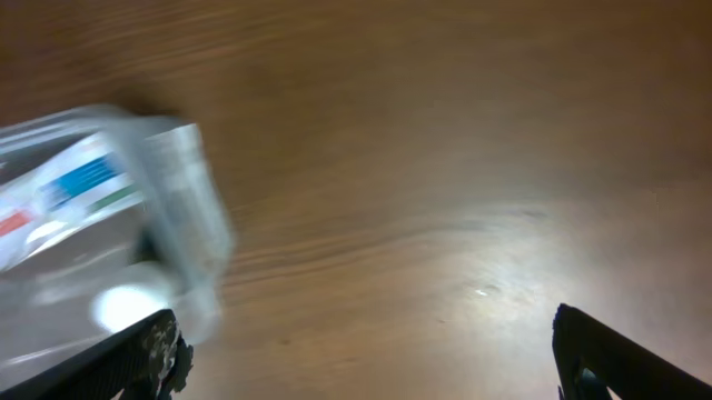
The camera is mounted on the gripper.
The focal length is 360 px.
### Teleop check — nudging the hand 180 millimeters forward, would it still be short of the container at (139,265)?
no

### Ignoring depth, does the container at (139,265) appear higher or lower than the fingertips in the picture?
higher

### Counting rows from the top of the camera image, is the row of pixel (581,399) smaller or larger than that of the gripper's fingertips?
larger

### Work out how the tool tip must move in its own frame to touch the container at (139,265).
left by 111 millimeters / down by 37 millimeters / forward by 82 millimeters

